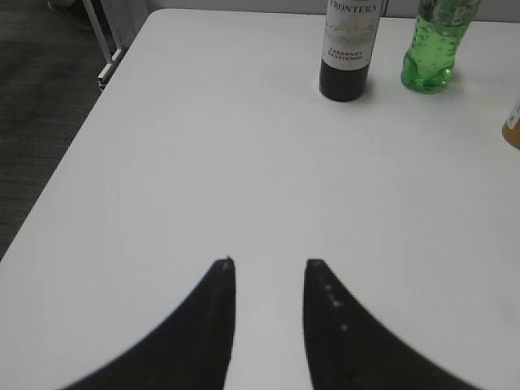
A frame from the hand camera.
Packing a shelf left to right in the order shown in the photo, does the wine bottle at (353, 19) go in before or after the green bottle at (443, 22)? Return JSON. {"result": "before"}
Which direction word would guide someone correctly about where the wine bottle at (353, 19) is relative to the green bottle at (443, 22), right or left? Return JSON. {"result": "left"}
